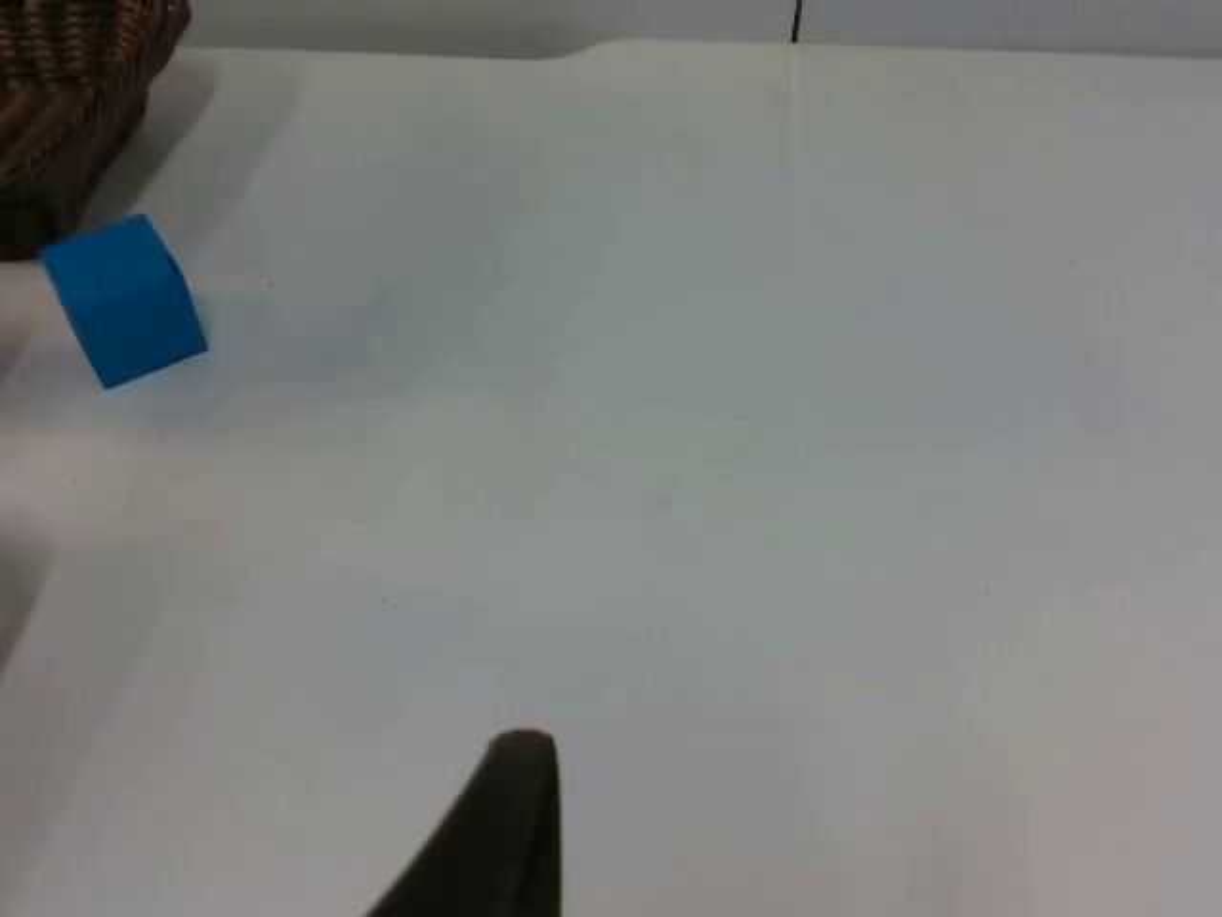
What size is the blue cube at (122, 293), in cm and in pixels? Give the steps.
Actual size: about 6.7 cm
Endpoints: (97, 229), (154, 371)
Size in the image = sqrt((154 - 97)^2 + (371 - 229)^2) = 153 px
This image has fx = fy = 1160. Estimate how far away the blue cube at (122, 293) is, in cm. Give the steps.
Depth = focal length * actual size / size in the image = 1160 * 6.7 / 153 = 50.8 cm
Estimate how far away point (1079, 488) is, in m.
0.497
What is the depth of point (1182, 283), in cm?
58.5
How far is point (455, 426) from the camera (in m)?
0.521
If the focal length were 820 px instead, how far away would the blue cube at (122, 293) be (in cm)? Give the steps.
Depth = focal length * actual size / size in the image = 820 * 6.7 / 153 = 35.9 cm
